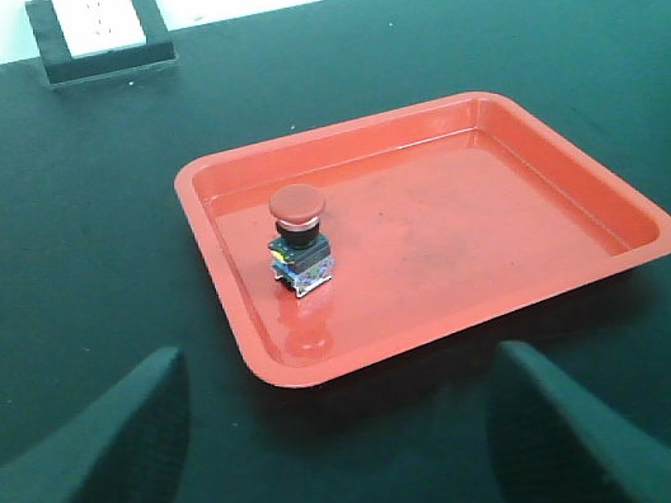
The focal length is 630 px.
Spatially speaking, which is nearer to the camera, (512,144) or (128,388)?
(128,388)

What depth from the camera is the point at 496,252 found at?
1.601 feet

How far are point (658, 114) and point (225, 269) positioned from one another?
18.89 inches

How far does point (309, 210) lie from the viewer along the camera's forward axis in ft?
1.362

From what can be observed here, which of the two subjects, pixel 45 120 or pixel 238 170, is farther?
pixel 45 120

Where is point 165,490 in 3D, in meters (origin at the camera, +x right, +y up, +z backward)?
(-0.028, -0.040, -0.106)

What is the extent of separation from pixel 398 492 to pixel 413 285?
15.7 cm

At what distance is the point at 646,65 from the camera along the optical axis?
722 mm

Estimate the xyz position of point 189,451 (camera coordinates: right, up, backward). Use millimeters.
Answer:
(-84, -116, -371)

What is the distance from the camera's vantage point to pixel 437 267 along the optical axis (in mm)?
476

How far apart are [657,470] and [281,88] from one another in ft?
2.210

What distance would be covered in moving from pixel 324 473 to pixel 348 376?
0.217ft

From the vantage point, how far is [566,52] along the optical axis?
2.475 ft

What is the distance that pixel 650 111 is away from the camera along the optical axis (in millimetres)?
647

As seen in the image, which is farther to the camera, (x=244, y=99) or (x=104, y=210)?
(x=244, y=99)

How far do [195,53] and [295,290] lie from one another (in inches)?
17.46

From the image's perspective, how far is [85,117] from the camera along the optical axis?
26.37 inches

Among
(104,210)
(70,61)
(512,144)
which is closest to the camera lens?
(104,210)

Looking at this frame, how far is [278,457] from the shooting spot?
1.205 feet

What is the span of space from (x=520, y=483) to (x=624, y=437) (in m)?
0.025

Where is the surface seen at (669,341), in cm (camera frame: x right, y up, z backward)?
(22.4, -6.0, -42.3)

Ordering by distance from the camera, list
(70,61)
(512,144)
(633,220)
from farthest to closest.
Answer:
(70,61) → (512,144) → (633,220)

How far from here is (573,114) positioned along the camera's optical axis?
0.644 m
